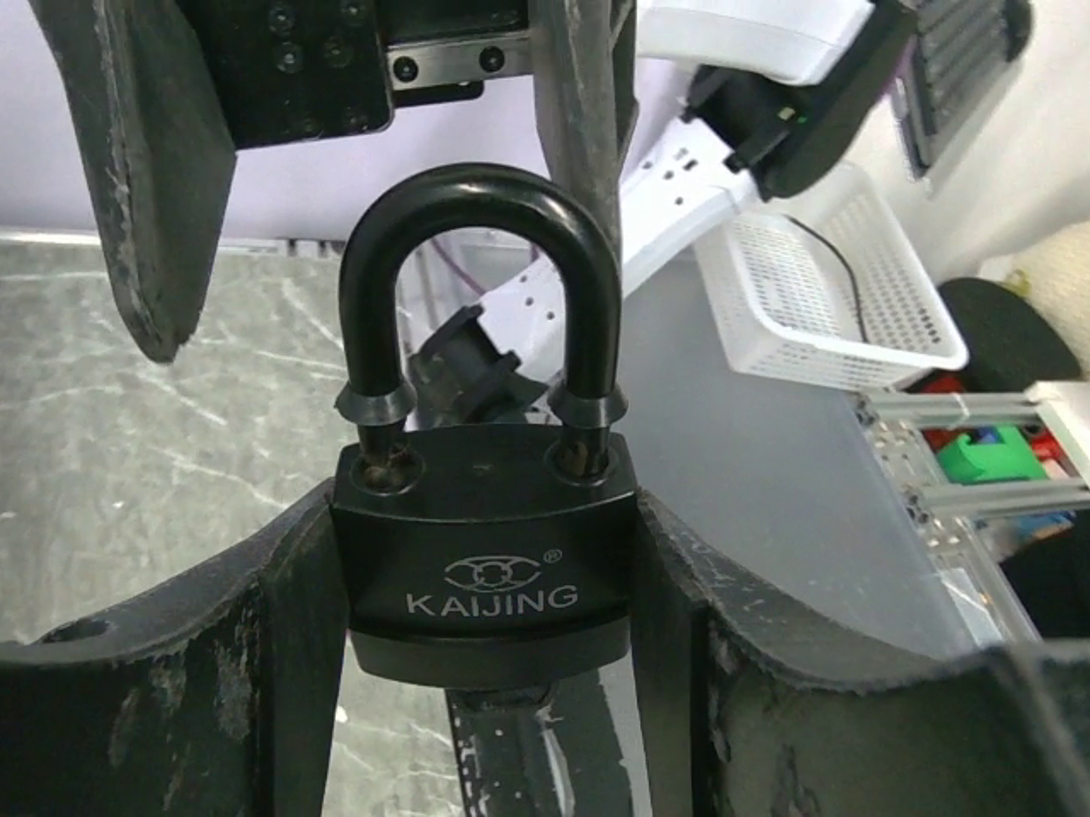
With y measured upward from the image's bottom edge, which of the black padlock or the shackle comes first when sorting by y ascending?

the black padlock

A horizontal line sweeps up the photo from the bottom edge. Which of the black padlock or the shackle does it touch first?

the black padlock

